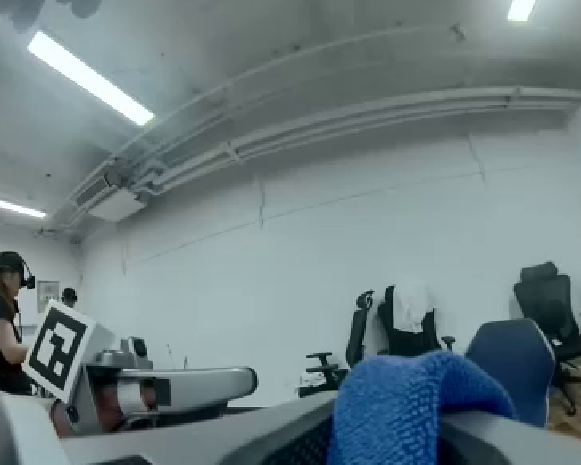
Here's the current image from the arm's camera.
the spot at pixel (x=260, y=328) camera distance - 8.4ft
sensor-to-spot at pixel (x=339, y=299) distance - 7.5ft
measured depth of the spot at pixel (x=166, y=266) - 11.0ft
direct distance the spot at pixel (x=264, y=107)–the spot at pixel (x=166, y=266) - 7.7ft
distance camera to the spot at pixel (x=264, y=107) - 8.9ft
